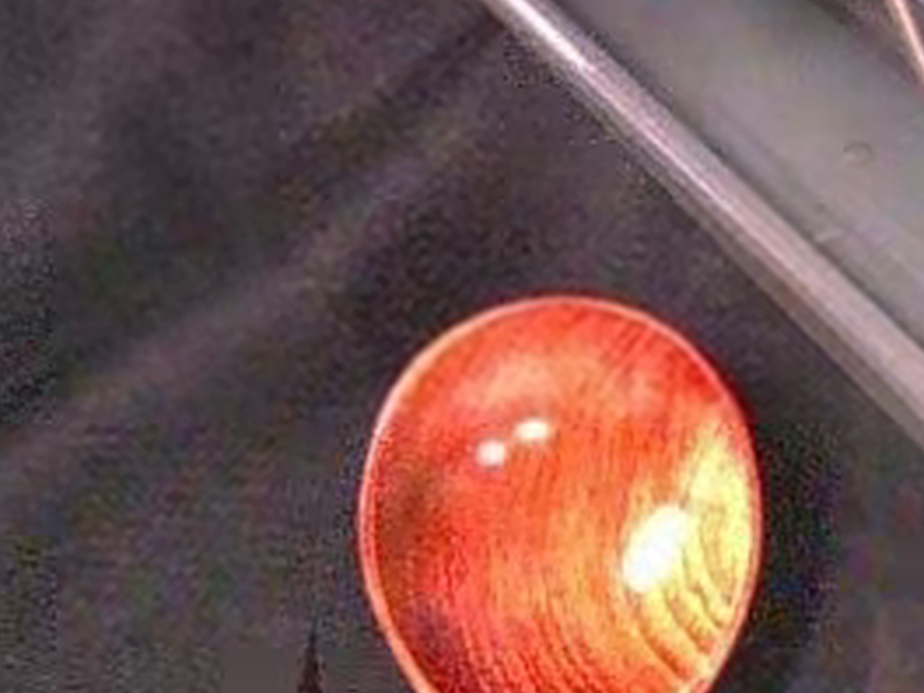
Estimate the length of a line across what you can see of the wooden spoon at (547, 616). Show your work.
Real size ≈ 5.4 cm
Edges: (379, 616), (743, 616)
Apparent size = 743 - 379 = 364 px
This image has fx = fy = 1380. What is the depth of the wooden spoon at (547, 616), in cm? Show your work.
Depth = focal length · real size / apparent size = 1380 · 5.4 / 364 = 20.5 cm
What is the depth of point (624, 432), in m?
0.21
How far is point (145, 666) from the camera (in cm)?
22.0
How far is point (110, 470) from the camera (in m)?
0.23
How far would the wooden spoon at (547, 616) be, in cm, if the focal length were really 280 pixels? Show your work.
Depth = focal length · real size / apparent size = 280 · 5.4 / 364 = 4.2 cm
